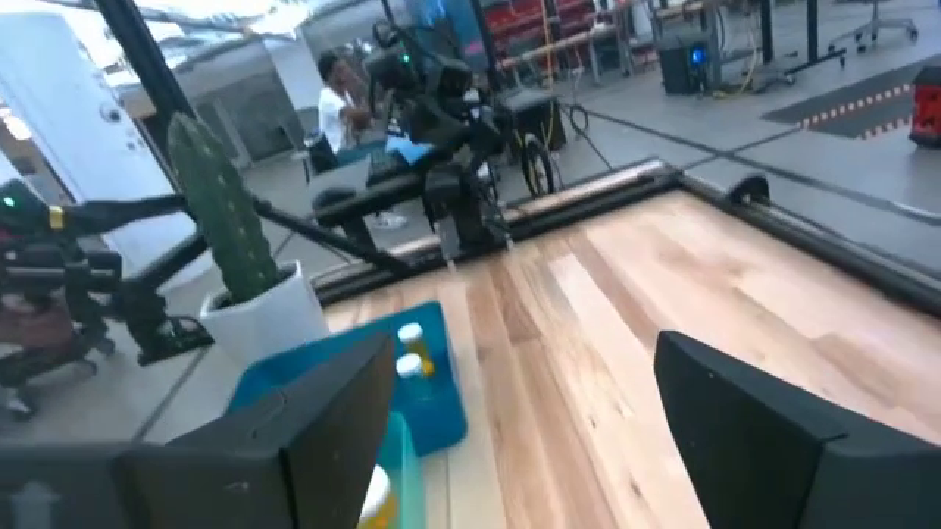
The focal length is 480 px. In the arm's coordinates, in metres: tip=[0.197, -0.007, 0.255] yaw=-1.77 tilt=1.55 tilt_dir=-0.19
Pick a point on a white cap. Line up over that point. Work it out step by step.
White cap: at (409, 331)
Going straight down, the gripper lands: below the picture
Gap right in the picture ≈ -0.151 m
Gap up in the picture ≈ 0.385 m
Picture right, in the arm's axes = (cos(yaw), sin(yaw)) = (cos(-1.77), sin(-1.77)) = (-0.198, -0.980)
Picture up, in the arm's axes = (-sin(yaw), cos(yaw)) = (0.980, -0.198)
Move = gap right · picture right + gap up · picture up = -0.151 · (-0.198, -0.980) + 0.385 · (0.980, -0.198) = (0.407, 0.072) m
New position = tip + move = (0.197, -0.007) + (0.407, 0.072) = (0.604, 0.065) m
Distance to move = √(0.407² + 0.072²) = 0.413 m
Lined up to begin with (within 0.02 m)? 0.413 ≥ 0.02, so no
